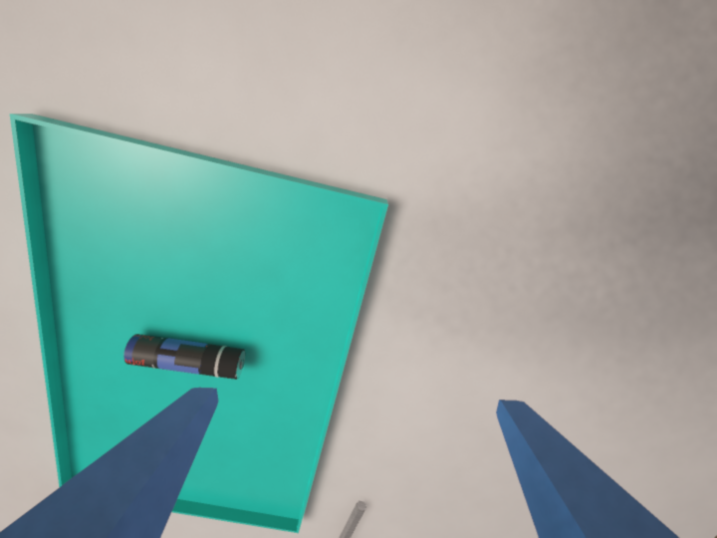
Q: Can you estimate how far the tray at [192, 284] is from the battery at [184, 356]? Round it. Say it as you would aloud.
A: four centimetres
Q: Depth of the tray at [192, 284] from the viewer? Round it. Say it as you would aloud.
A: twenty-one centimetres
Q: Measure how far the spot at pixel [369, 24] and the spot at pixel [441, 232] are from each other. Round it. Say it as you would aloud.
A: ten centimetres
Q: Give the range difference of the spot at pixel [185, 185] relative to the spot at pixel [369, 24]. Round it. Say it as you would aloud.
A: three centimetres
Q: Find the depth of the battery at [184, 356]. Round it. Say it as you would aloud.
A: twenty-one centimetres
